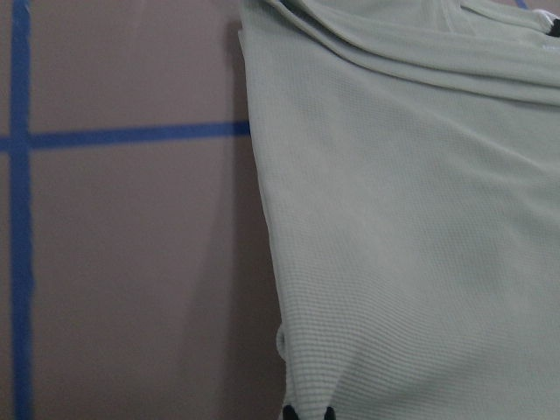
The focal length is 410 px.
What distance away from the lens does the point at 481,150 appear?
0.27 m

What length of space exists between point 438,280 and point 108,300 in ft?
0.57

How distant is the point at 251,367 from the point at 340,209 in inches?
3.73

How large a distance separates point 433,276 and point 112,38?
234 mm

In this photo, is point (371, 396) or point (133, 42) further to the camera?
point (133, 42)

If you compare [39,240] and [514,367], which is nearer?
[39,240]

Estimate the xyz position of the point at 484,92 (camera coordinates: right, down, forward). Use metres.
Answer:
(0.149, -0.088, 0.297)

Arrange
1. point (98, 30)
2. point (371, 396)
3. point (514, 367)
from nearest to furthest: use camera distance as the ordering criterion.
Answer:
point (371, 396)
point (514, 367)
point (98, 30)

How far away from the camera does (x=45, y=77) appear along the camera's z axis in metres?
0.22

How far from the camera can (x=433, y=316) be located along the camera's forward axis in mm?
212

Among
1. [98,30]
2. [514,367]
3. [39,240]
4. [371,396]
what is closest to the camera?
[371,396]

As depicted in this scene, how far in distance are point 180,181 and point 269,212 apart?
53 mm

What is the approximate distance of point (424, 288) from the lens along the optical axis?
0.728 feet

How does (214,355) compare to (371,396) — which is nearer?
(371,396)

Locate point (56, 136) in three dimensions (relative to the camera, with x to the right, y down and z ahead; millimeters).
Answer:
(-118, -40, 214)

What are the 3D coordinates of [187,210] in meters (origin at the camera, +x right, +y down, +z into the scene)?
(-0.049, -0.001, 0.215)

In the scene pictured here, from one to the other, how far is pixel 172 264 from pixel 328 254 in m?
0.08

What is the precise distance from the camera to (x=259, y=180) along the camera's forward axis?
0.23 m

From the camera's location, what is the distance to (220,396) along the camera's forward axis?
0.624 ft

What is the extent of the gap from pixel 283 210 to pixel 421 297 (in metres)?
0.09

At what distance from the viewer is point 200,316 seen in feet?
0.66

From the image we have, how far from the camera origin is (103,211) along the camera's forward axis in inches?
8.17

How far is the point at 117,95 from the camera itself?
230 millimetres
